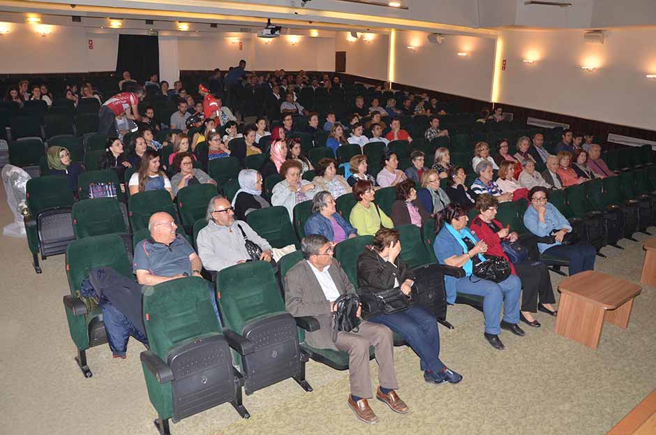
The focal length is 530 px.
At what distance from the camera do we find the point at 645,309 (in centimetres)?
559

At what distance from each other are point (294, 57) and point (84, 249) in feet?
64.4

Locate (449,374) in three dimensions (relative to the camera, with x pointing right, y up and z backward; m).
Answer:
(0.95, -1.23, -4.16)

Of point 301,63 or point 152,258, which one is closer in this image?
point 152,258

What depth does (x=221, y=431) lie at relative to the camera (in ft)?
11.6

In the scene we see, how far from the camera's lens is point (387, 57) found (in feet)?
63.2

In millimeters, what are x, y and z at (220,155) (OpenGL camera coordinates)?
(-1522, 883, -7555)

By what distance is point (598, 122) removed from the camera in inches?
479

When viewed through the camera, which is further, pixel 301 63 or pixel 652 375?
pixel 301 63

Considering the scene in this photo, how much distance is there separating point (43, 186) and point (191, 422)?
358 centimetres

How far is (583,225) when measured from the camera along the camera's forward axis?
21.5 ft

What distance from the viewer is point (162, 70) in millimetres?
20266

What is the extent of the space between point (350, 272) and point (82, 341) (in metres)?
2.17

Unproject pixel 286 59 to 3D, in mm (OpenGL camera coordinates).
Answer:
(-1740, 6610, -22281)

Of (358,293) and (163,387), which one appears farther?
(358,293)

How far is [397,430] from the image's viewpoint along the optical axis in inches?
142

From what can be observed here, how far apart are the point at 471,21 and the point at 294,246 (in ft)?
34.1

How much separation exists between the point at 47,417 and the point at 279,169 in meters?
4.15

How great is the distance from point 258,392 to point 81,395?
126 centimetres

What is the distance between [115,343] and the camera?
12.7 feet

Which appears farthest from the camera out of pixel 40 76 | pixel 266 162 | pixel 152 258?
pixel 40 76

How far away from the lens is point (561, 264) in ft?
19.3

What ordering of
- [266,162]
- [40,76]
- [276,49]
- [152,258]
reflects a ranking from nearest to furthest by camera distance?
[152,258] → [266,162] → [40,76] → [276,49]
